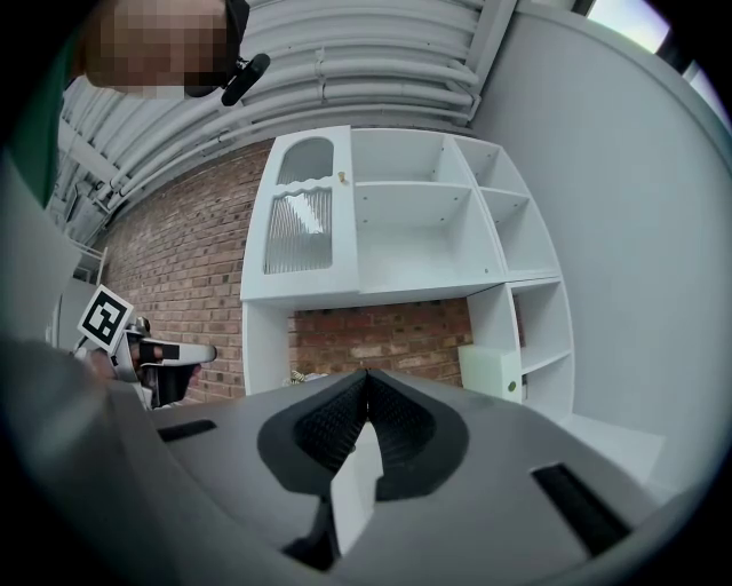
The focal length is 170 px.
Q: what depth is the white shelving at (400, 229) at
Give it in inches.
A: 28 inches from the camera.
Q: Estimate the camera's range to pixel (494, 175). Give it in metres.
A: Roughly 0.64 metres from the viewpoint.
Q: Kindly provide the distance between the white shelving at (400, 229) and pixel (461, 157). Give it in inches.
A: Around 15 inches, point to point.
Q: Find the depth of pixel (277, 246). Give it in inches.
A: Pixel (277, 246) sits about 16 inches away.
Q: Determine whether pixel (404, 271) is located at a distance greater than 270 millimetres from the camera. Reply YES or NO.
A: YES.
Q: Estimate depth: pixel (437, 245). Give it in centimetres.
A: That's 69 centimetres.
